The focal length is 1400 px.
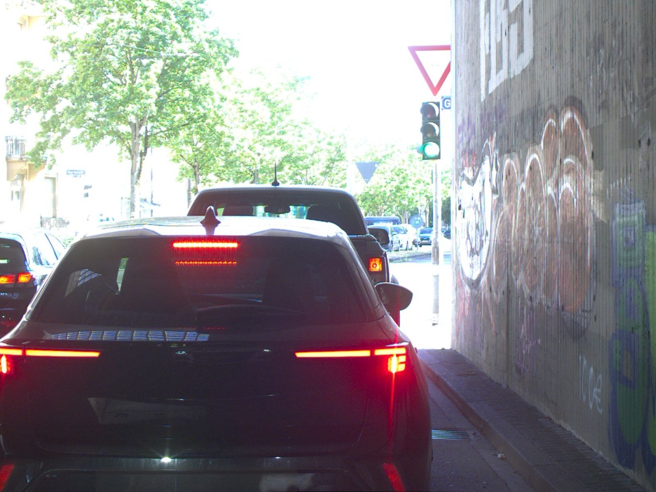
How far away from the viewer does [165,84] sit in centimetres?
5427

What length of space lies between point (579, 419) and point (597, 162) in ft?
5.91

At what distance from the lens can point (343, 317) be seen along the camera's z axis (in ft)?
17.1

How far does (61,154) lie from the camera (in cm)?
6692

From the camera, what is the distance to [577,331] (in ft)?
31.0

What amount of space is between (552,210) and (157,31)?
4631 cm

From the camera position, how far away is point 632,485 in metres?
7.68

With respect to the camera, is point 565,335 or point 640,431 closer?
point 640,431

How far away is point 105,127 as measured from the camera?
2355 inches

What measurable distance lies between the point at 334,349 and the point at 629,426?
3.35 meters

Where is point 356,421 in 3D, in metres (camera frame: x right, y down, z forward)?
(0.10, 0.62, 5.04)

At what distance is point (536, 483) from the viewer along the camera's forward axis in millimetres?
8327

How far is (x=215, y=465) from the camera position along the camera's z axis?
4983mm

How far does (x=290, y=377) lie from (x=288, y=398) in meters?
0.10

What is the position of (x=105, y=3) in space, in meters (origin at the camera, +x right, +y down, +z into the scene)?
(-8.52, -9.22, 53.60)

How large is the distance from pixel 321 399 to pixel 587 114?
4620mm

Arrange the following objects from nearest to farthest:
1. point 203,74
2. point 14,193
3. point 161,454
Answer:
1. point 161,454
2. point 203,74
3. point 14,193

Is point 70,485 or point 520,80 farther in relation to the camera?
point 520,80

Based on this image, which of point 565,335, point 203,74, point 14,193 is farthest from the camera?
point 14,193

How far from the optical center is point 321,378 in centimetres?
503

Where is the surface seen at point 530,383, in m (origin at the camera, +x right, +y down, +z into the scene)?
(1.64, 1.11, 11.40)

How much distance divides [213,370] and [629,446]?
3723 mm

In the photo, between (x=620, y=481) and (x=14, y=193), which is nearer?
(x=620, y=481)
